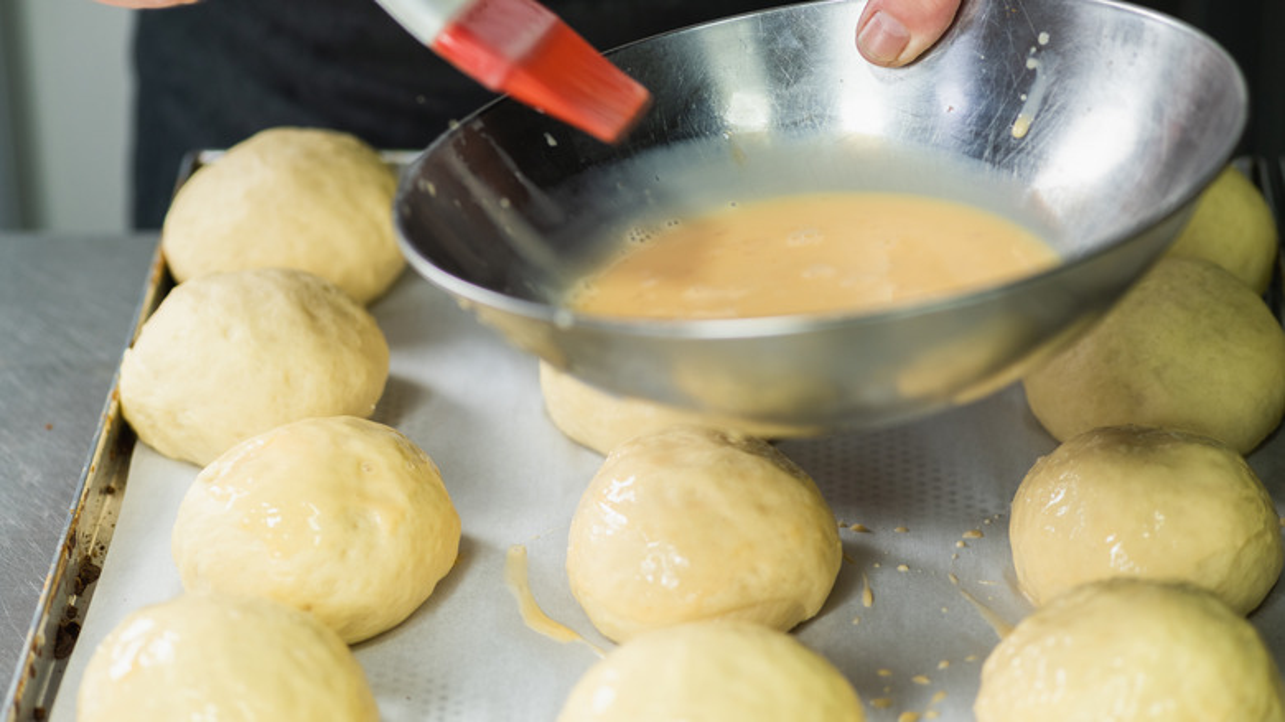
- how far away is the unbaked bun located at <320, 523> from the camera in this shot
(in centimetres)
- 70.4 cm
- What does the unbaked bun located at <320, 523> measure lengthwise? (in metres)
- 0.098 m
